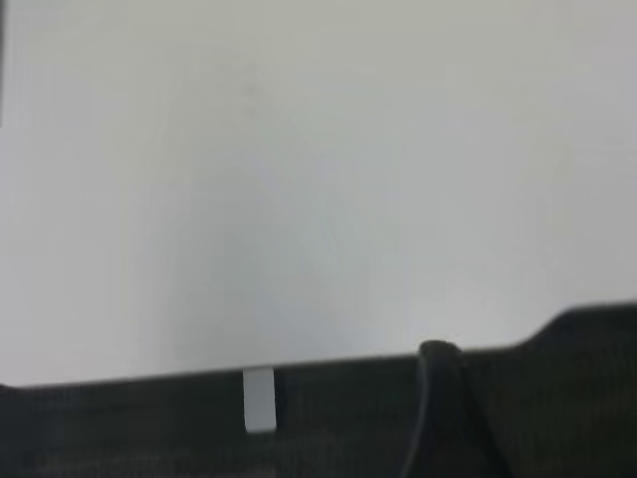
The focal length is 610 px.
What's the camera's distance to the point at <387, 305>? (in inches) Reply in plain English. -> From the viewpoint of this photo, the point at <387, 305> is 18.5 inches away.
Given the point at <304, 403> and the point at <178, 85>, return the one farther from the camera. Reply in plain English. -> Of the point at <304, 403> and the point at <178, 85>, the more distant from the viewpoint is the point at <304, 403>.
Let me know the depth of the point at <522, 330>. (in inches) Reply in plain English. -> The distance between the lens and the point at <522, 330> is 18.2 inches.
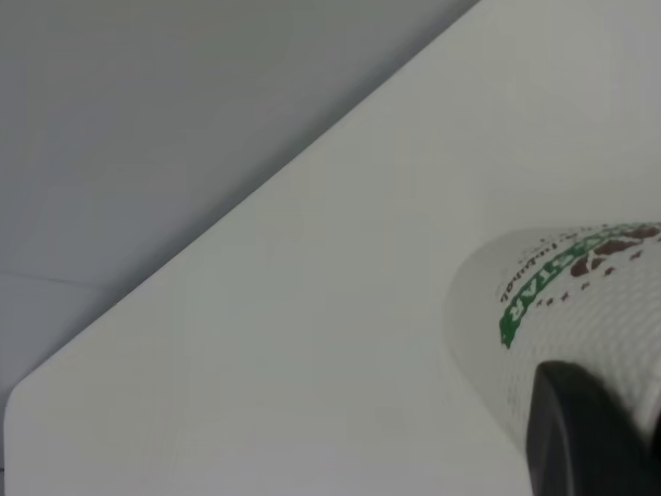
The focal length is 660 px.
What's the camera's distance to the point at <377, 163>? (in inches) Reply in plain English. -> From the viewpoint of this photo, the point at <377, 163> is 13.3 inches away.
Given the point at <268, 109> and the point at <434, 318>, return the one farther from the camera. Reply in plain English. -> Of the point at <268, 109> and the point at <434, 318>, the more distant from the viewpoint is the point at <268, 109>.
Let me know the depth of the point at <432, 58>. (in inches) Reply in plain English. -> The distance between the lens and the point at <432, 58> is 12.9 inches.
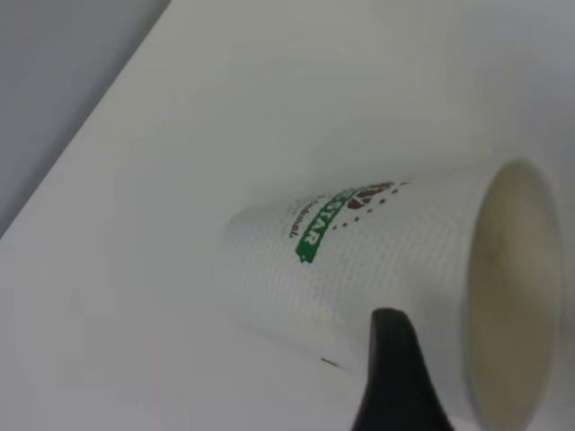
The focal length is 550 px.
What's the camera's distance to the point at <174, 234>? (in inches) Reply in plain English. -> From the viewpoint of this photo, the point at <174, 234> is 13.0 inches away.
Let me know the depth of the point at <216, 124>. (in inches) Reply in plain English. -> The distance between the lens and the point at <216, 124> is 12.5 inches.
